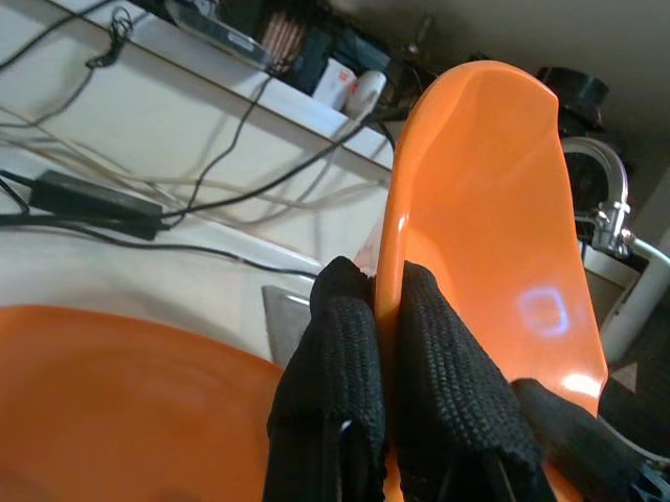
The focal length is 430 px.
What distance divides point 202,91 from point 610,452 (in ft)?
1.73

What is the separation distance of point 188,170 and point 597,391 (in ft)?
1.63

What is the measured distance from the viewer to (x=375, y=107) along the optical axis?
22.54 inches

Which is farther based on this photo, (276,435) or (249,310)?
(249,310)

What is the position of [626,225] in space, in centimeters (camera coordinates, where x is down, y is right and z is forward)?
(-2.7, 29.1, 41.9)

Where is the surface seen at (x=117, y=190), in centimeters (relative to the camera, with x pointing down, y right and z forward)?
(-7.6, -27.4, 51.2)

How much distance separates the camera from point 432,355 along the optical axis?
0.06 m

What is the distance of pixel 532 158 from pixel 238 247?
465mm

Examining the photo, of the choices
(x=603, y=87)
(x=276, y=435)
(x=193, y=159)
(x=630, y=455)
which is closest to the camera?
(x=276, y=435)

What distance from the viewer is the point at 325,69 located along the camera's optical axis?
1.939ft

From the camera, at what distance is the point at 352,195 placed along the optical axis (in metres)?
0.61

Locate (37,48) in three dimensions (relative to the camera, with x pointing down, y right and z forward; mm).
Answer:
(-227, -336, 459)

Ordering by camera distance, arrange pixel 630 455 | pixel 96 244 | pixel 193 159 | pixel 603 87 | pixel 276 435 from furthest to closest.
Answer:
pixel 603 87
pixel 193 159
pixel 96 244
pixel 630 455
pixel 276 435

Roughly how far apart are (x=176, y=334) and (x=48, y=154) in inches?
13.40

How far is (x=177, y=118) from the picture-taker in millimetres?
517

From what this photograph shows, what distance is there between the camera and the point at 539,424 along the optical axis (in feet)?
0.63

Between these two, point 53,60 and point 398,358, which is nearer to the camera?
point 398,358

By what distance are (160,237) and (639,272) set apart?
0.80 metres

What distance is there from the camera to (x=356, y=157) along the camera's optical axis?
58.8 cm

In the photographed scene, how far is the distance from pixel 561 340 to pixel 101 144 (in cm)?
53.5

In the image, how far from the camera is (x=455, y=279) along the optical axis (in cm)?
19.7

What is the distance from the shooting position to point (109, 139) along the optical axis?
51.0cm

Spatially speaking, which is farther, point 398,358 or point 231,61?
point 231,61
